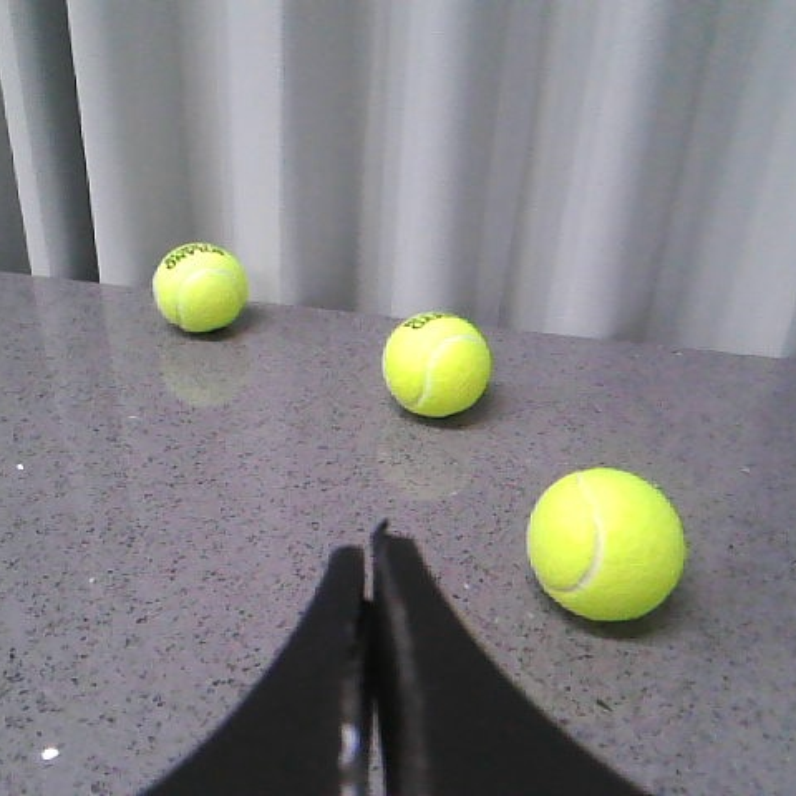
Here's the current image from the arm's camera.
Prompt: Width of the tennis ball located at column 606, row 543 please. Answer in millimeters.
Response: 66 mm

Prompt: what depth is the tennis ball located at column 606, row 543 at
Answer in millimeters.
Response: 344 mm

